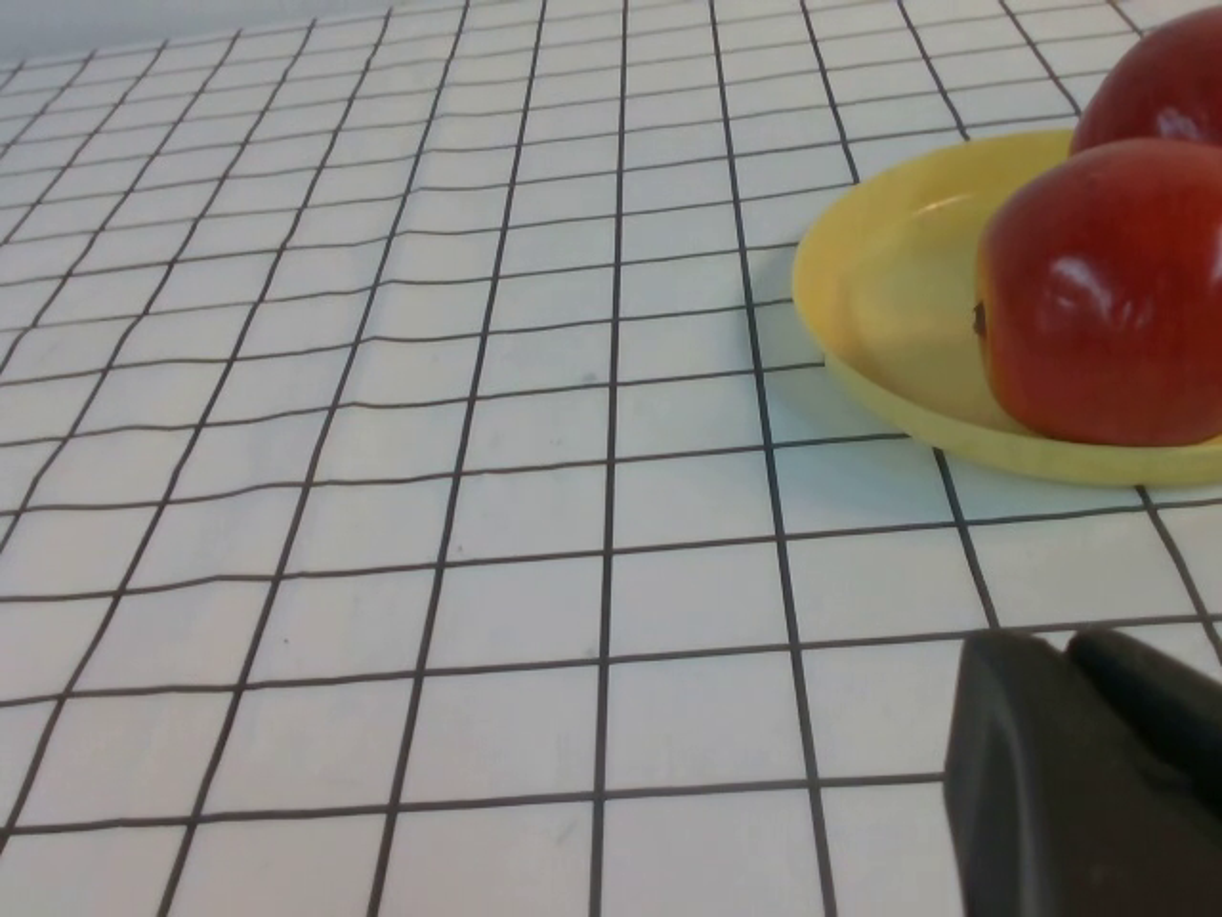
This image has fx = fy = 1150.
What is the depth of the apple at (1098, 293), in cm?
28.6
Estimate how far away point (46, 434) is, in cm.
41.2
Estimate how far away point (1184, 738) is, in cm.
8.8
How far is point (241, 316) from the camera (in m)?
0.458
